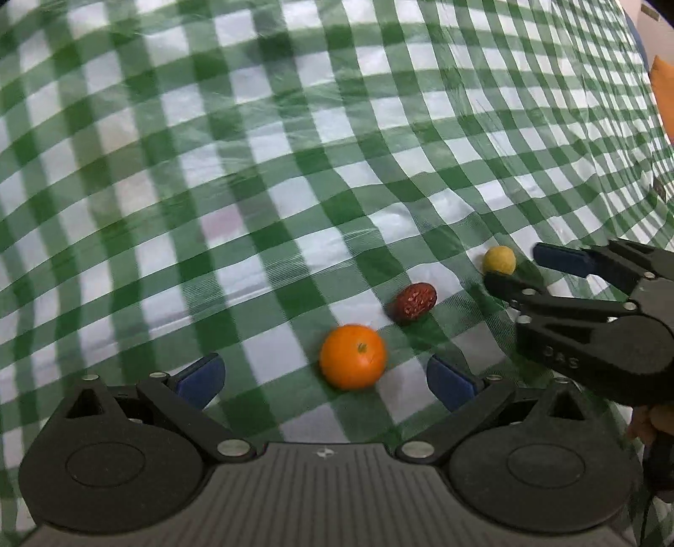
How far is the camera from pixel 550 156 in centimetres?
28.5

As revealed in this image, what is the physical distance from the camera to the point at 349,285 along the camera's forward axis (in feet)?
0.688

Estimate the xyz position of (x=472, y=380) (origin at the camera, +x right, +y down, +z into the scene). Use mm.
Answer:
(51, 35, 98)

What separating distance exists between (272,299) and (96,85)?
0.233m

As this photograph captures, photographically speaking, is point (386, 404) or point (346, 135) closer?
point (386, 404)

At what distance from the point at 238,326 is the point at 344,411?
3.34 inches

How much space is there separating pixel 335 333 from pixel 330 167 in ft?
0.508

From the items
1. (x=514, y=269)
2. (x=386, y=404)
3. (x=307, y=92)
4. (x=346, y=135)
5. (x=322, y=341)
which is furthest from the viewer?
(x=346, y=135)

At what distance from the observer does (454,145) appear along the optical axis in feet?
0.913

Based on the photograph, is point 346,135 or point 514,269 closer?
point 514,269

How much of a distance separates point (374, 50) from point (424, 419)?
315 millimetres

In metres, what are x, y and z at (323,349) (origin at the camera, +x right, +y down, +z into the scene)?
(-0.002, 0.038, 0.170)

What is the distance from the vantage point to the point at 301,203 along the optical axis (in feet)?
0.803

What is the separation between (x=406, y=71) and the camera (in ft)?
0.851

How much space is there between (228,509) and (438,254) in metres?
0.215

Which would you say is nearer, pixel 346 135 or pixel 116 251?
pixel 116 251

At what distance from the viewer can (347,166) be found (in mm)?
262

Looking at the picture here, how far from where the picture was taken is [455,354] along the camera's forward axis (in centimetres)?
18.3

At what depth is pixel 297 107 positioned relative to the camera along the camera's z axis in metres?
0.248

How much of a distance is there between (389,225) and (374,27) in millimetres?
207

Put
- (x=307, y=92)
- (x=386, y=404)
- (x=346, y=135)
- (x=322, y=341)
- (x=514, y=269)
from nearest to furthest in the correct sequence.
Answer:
(x=386, y=404)
(x=322, y=341)
(x=514, y=269)
(x=307, y=92)
(x=346, y=135)

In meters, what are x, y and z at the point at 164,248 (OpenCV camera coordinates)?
(-0.129, -0.025, 0.226)

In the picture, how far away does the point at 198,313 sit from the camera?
0.649 feet
